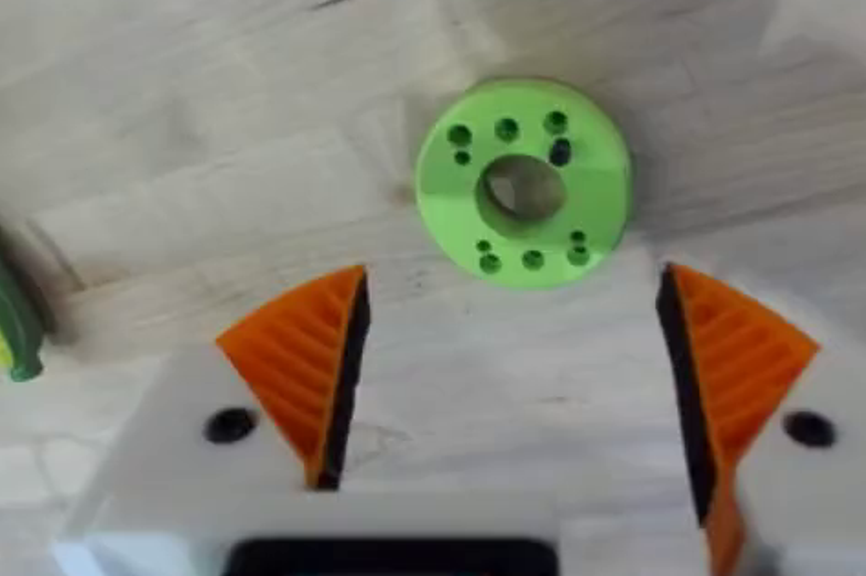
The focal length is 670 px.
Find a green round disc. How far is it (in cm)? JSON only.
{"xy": [524, 172], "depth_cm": 28.4}
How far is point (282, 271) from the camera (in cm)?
33.4
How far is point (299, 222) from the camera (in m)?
0.318
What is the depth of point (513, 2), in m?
0.254
